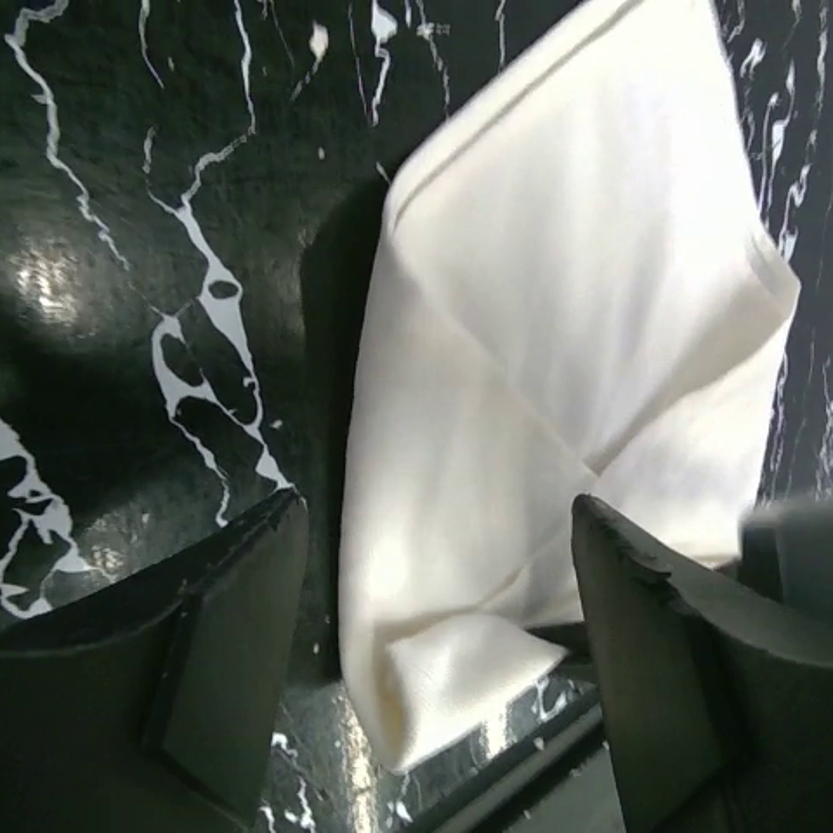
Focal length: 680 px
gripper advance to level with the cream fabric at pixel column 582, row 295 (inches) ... 5
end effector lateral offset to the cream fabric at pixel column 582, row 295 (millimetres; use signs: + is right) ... 50
